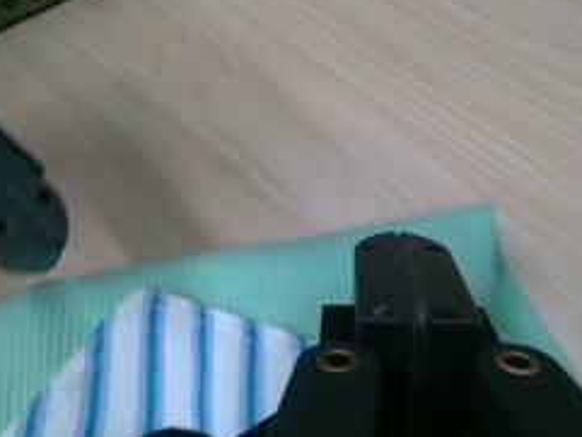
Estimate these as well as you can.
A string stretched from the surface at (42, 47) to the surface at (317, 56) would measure 0.151 meters.
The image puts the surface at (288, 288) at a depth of 0.176 meters.
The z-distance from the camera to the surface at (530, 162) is 0.192 meters.
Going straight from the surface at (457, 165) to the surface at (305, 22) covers 0.117 meters.
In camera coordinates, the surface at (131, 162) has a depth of 0.230 meters.
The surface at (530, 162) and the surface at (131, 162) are 0.162 meters apart.
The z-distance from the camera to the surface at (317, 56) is 0.248 meters.
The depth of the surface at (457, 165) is 0.198 meters.
